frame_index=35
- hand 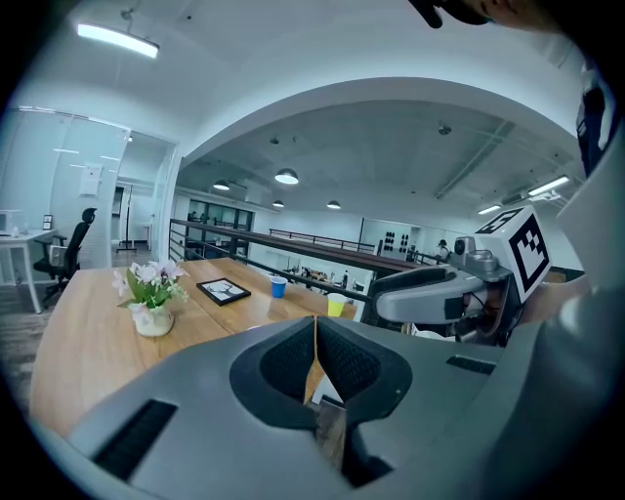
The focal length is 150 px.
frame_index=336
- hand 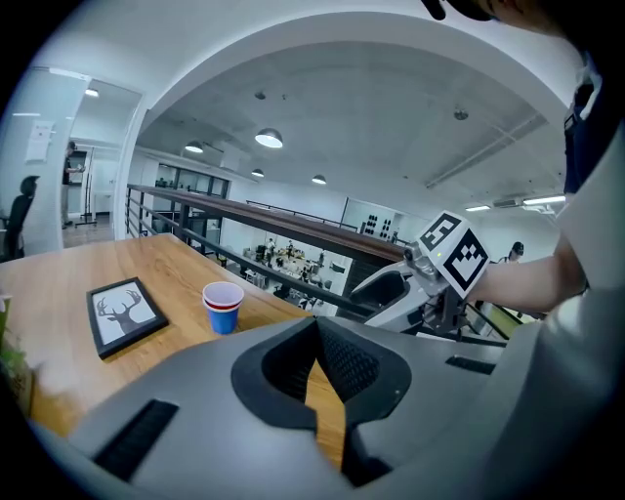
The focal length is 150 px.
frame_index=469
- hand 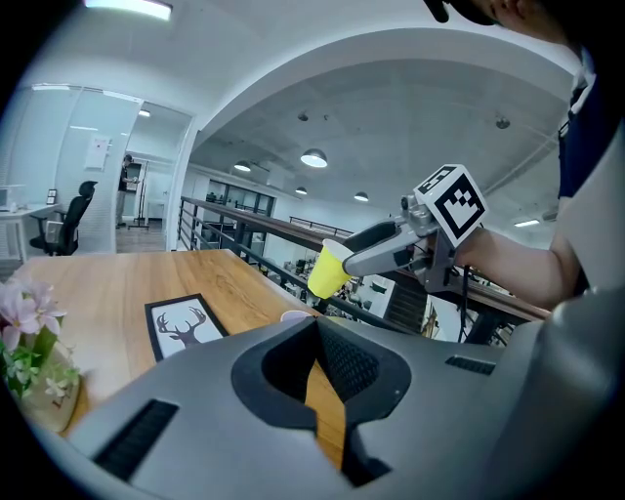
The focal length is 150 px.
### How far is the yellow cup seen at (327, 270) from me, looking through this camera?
21 cm.

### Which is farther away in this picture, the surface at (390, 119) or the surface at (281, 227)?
The surface at (390, 119).

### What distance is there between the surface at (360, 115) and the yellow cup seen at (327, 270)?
362 cm.

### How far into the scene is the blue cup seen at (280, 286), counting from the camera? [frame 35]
62 cm.

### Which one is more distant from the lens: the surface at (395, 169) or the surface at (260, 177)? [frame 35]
The surface at (260, 177).

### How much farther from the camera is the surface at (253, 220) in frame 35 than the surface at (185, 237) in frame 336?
582 cm.

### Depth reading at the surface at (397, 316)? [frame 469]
316 cm.

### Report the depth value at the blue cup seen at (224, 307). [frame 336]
23 cm.

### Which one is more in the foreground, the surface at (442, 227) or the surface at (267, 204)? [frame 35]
The surface at (442, 227).

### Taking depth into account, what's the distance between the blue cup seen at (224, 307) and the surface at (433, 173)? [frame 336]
582 cm.

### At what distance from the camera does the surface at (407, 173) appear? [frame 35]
380 cm.

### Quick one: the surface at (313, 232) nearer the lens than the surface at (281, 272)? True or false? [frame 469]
True.

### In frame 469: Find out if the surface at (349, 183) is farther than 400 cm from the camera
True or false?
True.

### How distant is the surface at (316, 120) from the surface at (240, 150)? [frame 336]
335 cm.

